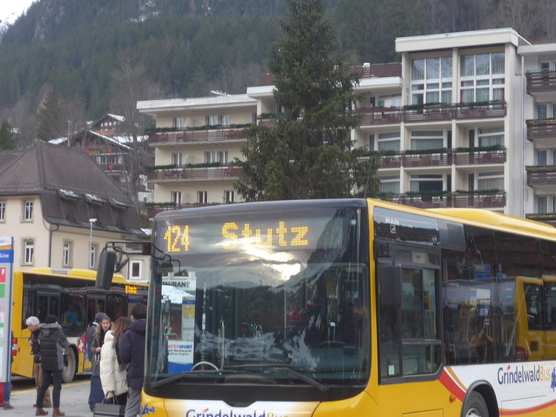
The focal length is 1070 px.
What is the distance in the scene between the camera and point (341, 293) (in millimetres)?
10041

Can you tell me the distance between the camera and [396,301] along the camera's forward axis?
9.95 m

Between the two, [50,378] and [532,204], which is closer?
[50,378]

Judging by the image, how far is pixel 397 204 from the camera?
10.8 meters

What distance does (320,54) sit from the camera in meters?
49.0

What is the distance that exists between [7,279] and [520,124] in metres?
62.7

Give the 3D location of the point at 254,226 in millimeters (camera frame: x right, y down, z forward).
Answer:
(-233, 176, 10610)

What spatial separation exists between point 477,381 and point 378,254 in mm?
2214

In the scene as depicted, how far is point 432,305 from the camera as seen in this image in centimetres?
1086

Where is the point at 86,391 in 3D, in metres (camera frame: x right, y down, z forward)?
(-4.56, 4.37, 25.71)

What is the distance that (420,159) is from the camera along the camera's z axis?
232 ft

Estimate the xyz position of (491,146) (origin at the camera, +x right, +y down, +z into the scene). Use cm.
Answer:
(1386, -404, 6894)

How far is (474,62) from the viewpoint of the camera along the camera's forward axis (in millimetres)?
73148

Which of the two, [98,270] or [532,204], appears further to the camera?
[532,204]

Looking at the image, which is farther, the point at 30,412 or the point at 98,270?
the point at 30,412

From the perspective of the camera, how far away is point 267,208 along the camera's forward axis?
1060 centimetres

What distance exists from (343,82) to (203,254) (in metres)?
38.5

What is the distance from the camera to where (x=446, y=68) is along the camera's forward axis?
7429cm

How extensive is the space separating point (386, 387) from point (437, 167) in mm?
61153

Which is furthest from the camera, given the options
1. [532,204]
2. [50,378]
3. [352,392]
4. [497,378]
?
[532,204]

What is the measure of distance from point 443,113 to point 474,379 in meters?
61.1

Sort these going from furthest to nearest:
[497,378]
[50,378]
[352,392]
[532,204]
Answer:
[532,204]
[50,378]
[497,378]
[352,392]

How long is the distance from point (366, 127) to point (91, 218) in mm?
22042
